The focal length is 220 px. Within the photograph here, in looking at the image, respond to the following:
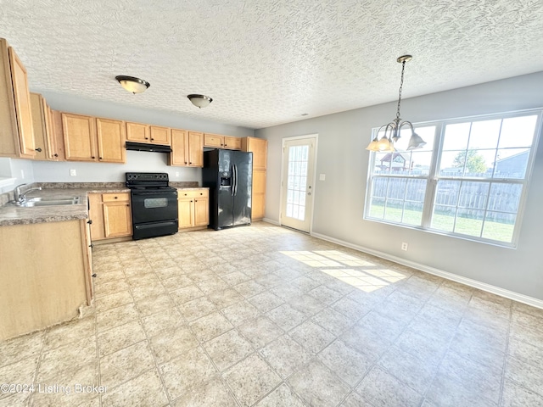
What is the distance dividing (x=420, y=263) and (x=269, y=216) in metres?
3.46

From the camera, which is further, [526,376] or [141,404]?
[526,376]

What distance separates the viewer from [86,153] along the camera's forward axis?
12.0 feet

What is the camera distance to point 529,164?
237 centimetres

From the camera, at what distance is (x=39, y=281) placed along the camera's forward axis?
1.79m

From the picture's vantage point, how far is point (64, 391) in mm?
1316

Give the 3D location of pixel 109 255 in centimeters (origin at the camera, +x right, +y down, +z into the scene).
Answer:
(-243, 78, 331)

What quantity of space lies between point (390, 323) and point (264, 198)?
166 inches

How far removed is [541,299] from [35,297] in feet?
15.8

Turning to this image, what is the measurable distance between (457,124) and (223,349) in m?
3.65

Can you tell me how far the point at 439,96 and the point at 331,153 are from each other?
5.76 ft

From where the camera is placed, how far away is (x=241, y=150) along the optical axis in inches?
217

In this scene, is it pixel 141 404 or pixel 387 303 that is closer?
pixel 141 404

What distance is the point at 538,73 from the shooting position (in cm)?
227

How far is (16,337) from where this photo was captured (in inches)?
68.3

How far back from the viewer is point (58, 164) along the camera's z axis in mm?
3658

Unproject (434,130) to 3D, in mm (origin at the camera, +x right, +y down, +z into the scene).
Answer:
(2218, -997, 2994)

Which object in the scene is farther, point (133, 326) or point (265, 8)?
point (133, 326)

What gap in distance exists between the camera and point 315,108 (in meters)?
3.88

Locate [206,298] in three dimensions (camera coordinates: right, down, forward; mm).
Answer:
(-677, 995, 2299)

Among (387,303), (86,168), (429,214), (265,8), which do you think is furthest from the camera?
(86,168)

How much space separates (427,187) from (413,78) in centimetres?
146

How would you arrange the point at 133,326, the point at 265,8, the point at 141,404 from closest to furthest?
the point at 141,404 < the point at 265,8 < the point at 133,326
